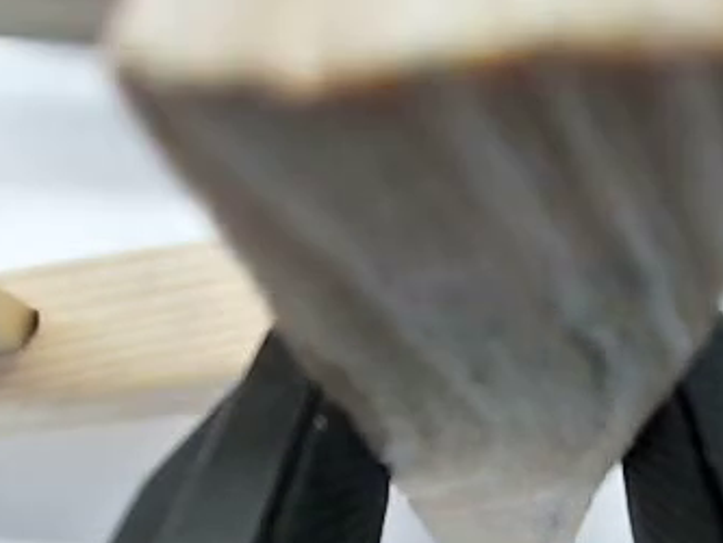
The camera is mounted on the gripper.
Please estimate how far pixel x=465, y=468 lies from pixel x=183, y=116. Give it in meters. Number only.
0.049
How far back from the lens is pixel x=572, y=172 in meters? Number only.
0.041
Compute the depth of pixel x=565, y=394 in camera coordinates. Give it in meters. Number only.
0.059
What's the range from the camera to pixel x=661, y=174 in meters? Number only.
0.041
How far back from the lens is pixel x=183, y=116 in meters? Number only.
0.040
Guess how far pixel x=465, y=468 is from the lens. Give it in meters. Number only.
0.072
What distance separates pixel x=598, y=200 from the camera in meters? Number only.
0.043
